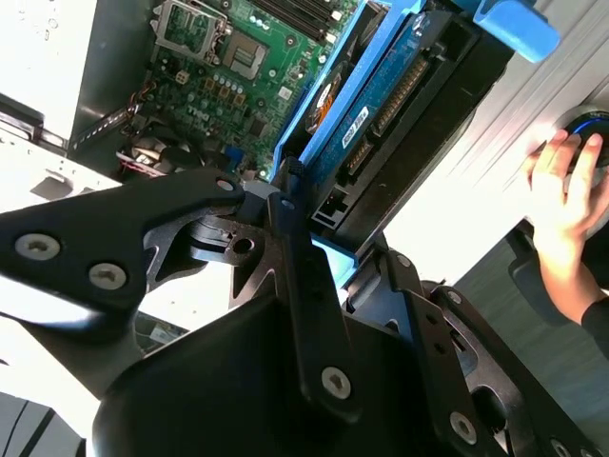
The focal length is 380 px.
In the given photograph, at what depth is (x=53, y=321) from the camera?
0.203ft

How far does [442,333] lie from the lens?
0.094m

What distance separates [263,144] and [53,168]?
0.735 feet

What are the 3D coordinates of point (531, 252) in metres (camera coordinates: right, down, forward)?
(0.437, 0.050, 0.715)

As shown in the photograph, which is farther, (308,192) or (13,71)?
(13,71)

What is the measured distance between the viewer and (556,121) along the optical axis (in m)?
0.452

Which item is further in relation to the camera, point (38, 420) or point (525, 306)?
point (525, 306)

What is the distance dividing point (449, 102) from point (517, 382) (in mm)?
79

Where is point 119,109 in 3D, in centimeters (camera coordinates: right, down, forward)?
(-19.9, -12.6, 40.5)

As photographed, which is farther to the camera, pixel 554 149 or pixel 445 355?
pixel 554 149

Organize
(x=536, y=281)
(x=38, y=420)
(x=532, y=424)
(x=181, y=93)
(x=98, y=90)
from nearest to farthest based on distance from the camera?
(x=532, y=424) < (x=98, y=90) < (x=181, y=93) < (x=536, y=281) < (x=38, y=420)

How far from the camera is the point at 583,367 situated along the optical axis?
1.870 metres

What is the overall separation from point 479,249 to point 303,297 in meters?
0.545

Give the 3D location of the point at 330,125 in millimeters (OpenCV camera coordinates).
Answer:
(11, -39, 145)

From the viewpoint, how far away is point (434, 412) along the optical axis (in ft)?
0.232

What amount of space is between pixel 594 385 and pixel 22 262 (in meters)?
2.580

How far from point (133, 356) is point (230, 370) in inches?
0.68

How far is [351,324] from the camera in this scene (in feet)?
0.298

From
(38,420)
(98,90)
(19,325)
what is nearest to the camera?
(19,325)

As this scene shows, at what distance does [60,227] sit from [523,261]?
0.807m

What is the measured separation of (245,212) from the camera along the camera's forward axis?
11.3cm

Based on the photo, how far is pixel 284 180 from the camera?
14.9 centimetres

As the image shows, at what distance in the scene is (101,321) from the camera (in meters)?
0.063
